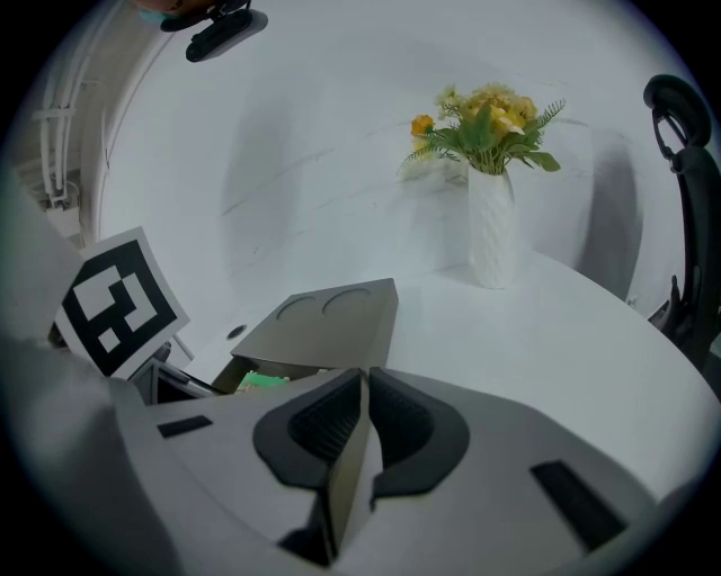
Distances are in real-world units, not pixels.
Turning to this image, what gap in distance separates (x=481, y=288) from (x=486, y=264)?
0.146 feet

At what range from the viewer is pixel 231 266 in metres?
0.43

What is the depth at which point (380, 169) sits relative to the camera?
28.4 centimetres

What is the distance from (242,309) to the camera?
19.71 inches

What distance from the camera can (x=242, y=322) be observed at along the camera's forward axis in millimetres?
439

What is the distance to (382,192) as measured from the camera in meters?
0.30

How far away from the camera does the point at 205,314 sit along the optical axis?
56.1 centimetres

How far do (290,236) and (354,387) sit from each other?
0.36 m

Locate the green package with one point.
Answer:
(260, 383)

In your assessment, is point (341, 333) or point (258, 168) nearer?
point (341, 333)

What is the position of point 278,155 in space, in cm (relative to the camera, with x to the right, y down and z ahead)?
(-18.1, -28.0, 28.8)

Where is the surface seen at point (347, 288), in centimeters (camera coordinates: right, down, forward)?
(-2.8, 0.3, 29.4)

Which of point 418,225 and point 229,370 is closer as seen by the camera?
point 229,370

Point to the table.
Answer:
[563,336]

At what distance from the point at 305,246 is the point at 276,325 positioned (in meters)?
0.20

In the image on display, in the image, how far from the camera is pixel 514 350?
139 mm

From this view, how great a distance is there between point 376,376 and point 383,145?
14.17 inches

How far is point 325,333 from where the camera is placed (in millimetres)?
197
